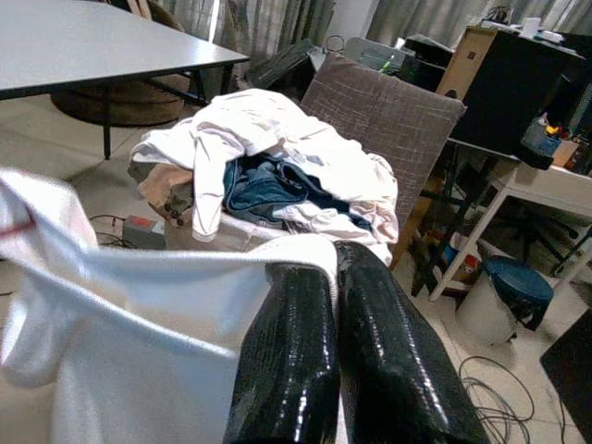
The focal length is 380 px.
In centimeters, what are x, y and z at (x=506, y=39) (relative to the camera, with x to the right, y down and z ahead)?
(63.5, -53.8, 111.0)

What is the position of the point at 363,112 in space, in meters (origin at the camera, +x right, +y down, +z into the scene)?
(0.159, -0.245, 0.864)

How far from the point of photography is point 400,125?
82.6cm

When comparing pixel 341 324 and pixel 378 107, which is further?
pixel 378 107

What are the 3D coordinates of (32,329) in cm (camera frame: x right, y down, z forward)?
(-19.9, 8.5, 27.9)

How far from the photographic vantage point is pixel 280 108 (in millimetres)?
660

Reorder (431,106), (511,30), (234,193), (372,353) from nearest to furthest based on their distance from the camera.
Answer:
(372,353) → (234,193) → (431,106) → (511,30)

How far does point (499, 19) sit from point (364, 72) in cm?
79.5

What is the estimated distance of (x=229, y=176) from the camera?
52.3 centimetres

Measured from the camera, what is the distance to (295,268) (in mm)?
80

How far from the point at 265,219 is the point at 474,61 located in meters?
1.024

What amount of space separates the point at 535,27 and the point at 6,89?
4.631ft

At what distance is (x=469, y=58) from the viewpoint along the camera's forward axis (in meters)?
1.210

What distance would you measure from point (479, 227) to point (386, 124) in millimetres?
731

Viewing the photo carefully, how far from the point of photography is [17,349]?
0.288 m

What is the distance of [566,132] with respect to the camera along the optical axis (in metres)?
1.293

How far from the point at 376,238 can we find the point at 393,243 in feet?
0.153

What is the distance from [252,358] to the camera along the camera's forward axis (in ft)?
0.209

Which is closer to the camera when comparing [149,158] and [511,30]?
[149,158]

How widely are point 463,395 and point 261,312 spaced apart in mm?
38

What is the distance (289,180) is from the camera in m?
0.525

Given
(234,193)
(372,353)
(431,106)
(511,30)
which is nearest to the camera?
(372,353)

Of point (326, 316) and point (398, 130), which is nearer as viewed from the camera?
point (326, 316)
